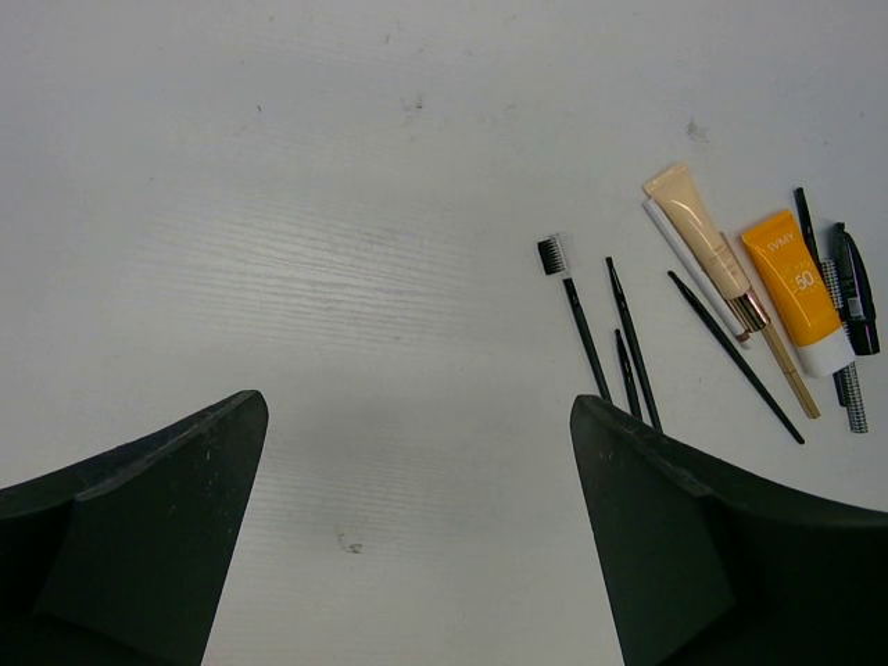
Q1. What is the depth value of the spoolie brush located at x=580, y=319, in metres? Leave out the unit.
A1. 0.351

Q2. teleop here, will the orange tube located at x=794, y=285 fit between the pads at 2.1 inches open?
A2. Yes.

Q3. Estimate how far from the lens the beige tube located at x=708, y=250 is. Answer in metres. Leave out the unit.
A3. 0.357

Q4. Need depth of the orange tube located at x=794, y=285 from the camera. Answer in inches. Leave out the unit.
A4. 14.4

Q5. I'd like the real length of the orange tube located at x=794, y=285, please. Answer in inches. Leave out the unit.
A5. 4.6

